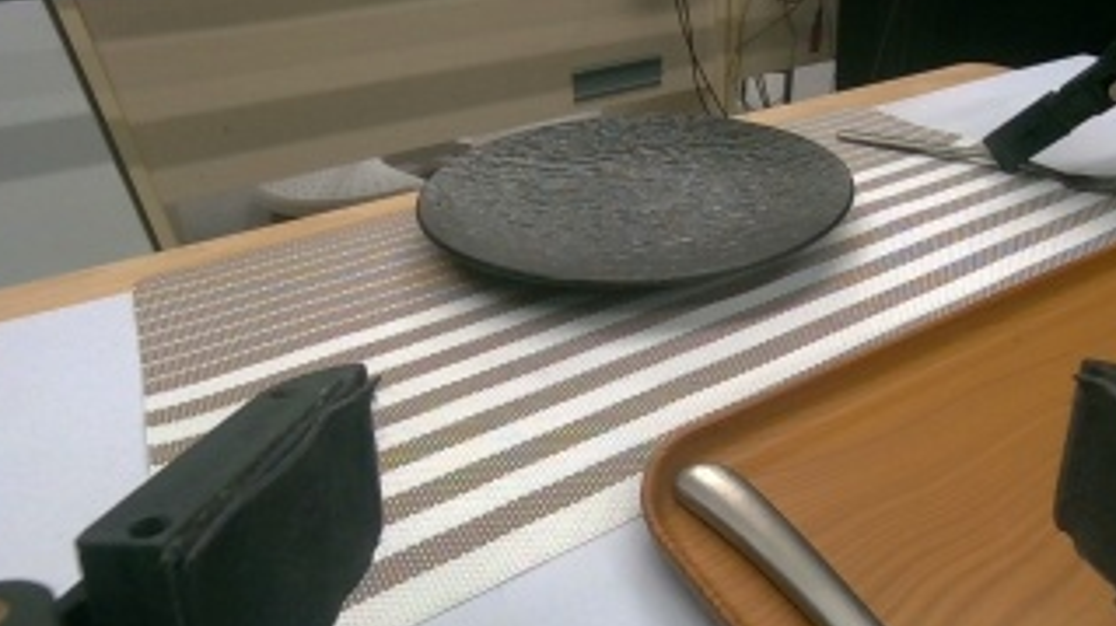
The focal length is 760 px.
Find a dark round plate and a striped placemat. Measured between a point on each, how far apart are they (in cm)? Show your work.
Dark round plate: at (638, 201), depth ~ 38.5 cm
Striped placemat: at (505, 365), depth ~ 27.9 cm
Difference in the image plane ~ 9.5 cm
Depth difference = 38.5 - 27.9 = 10.6 cm
Total distance = sqrt(difference in the image plane**2 + depth difference**2) = sqrt(9.5**2 + 10.6**2) = 14.2 cm
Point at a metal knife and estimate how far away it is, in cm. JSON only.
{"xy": [820, 603], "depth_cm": 17.8}
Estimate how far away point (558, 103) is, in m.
1.525
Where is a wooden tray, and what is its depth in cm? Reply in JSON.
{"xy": [977, 456], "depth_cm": 22.4}
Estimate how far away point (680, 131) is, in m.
0.437
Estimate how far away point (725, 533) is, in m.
0.201
